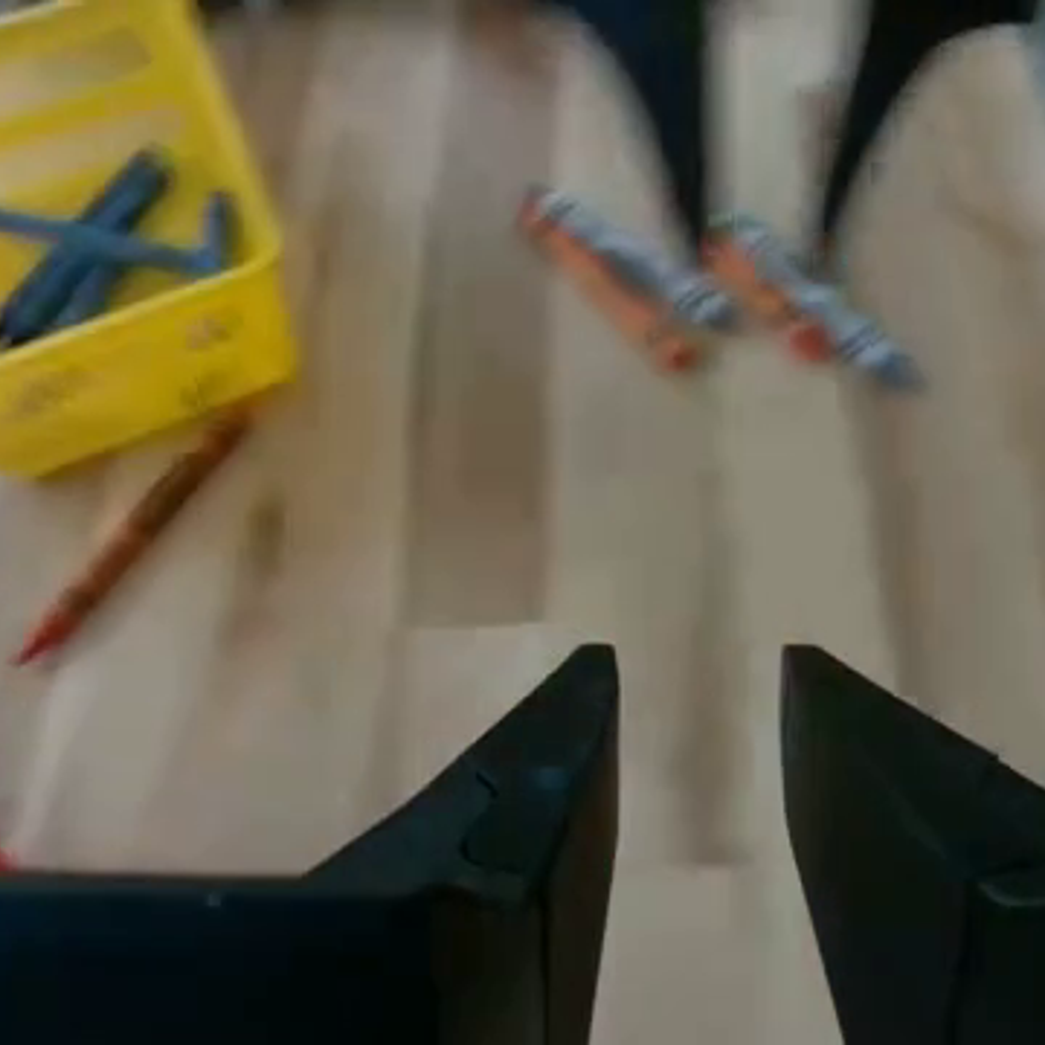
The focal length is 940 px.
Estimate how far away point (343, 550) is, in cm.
26.6
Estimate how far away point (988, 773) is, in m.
0.072
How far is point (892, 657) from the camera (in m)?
0.242
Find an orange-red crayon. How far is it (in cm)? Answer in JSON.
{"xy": [187, 474], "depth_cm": 27.4}
